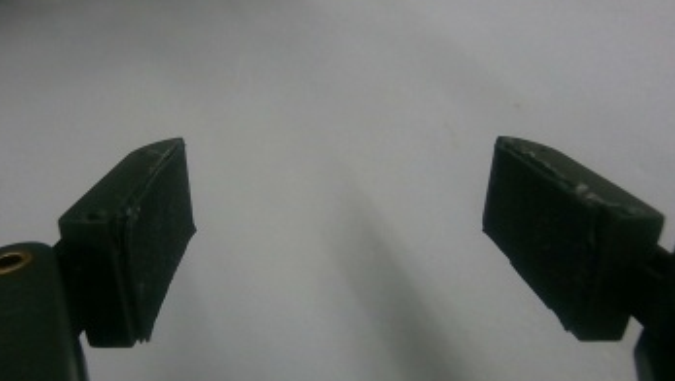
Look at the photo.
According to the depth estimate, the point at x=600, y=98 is 190 mm from the camera.
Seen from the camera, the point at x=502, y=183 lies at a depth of 96 mm.
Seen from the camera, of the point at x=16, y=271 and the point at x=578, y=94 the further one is the point at x=578, y=94.
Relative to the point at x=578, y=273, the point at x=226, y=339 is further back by 72 mm.
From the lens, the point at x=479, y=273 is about 154 mm away.
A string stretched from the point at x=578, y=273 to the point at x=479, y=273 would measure 80 mm.
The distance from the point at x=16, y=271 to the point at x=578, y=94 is 210 mm.
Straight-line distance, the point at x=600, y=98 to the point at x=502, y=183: 128 mm.
